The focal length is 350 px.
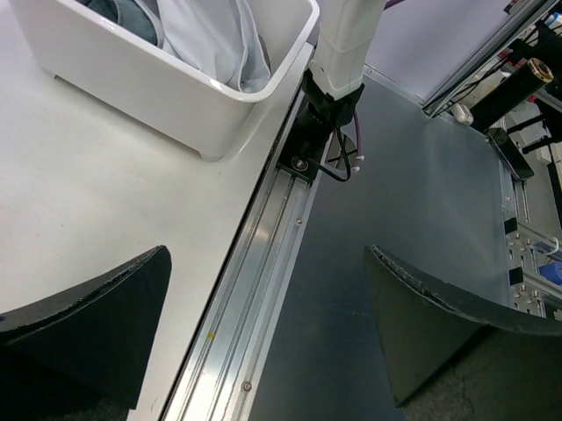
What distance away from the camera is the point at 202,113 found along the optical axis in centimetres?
42.0

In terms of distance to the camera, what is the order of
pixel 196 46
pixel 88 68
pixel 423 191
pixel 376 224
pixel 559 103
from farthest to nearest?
pixel 559 103 > pixel 423 191 > pixel 376 224 > pixel 88 68 > pixel 196 46

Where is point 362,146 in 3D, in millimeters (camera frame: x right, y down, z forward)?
(162, -131, 671)

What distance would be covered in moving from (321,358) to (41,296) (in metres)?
0.341

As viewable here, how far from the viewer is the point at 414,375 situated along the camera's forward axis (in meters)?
0.096

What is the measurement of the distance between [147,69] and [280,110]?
288 millimetres

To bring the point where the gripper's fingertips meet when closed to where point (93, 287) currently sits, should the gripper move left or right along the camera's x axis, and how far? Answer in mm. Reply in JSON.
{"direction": "left", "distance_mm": 48}

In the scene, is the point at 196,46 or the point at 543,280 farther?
the point at 543,280

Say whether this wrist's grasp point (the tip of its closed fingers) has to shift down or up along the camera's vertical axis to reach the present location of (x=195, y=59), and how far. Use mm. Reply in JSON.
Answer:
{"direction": "up", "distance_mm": 193}

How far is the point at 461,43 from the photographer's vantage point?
0.703m

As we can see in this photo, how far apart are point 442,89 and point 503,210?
30.2 centimetres

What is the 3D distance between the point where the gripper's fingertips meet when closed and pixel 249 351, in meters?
0.316

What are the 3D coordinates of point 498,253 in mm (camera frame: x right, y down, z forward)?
(437, 77, 681)

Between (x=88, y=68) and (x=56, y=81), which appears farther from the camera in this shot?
(x=56, y=81)

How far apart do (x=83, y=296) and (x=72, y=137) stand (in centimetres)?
45.4

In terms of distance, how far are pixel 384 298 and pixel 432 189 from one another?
0.635 m

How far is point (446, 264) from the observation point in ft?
2.021

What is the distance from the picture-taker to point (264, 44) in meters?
0.567

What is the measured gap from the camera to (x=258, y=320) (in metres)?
0.446

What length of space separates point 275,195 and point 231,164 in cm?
8.3

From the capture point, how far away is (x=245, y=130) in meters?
0.579

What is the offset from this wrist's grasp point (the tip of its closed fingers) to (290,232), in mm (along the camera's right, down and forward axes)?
(22, 11, 373)

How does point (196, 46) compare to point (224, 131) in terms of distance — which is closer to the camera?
point (196, 46)

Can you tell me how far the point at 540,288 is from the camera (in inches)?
25.40

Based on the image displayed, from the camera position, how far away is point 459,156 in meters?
0.780

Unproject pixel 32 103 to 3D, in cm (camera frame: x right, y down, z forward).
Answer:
(-33.6, -15.0, 46.3)

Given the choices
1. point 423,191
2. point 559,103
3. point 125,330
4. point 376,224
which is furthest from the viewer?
point 559,103
